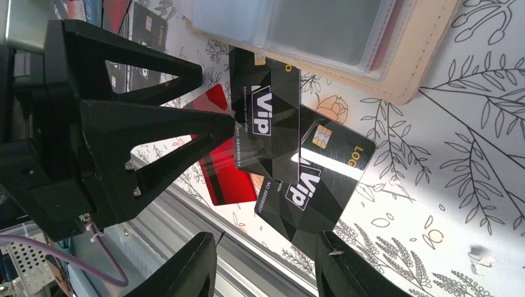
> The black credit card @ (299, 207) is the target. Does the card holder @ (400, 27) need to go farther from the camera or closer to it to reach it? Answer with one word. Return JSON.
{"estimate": "farther"}
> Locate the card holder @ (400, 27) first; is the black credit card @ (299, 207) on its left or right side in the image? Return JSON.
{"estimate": "left"}
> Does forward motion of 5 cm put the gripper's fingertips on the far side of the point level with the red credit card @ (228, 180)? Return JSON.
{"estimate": false}
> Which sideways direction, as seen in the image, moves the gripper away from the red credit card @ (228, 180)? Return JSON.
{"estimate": "right"}
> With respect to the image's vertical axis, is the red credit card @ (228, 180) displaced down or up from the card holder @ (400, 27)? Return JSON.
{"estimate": "down"}
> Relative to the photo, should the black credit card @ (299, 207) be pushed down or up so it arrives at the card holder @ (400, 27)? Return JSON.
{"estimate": "up"}
